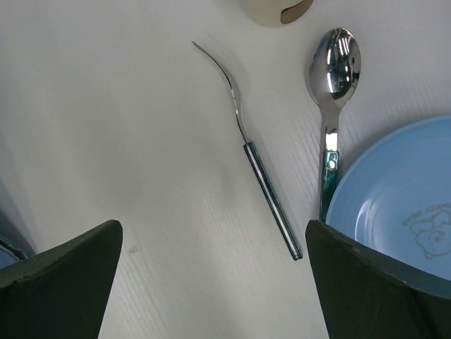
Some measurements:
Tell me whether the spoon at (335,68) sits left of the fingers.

no

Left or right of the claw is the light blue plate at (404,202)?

right

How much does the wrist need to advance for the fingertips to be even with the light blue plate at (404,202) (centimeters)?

7.7 centimeters

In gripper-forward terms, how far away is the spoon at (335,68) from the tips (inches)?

5.9 inches

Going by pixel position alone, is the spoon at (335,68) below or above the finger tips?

above

